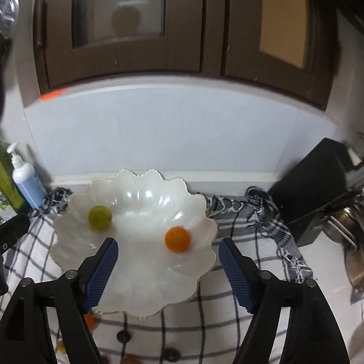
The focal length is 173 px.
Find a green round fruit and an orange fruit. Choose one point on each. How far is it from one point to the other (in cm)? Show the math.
Green round fruit: at (100, 217), depth ~ 30.7 cm
Orange fruit: at (178, 239), depth ~ 28.9 cm
Gap in the image plane ~ 14.9 cm
Depth gap = 30.7 - 28.9 = 1.8 cm
Total distance = sqrt(gap in the image plane**2 + depth gap**2) = sqrt(14.9**2 + 1.8**2) = 15.0 cm
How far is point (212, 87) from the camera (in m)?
0.258
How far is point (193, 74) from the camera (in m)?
0.289
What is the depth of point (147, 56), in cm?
26.0
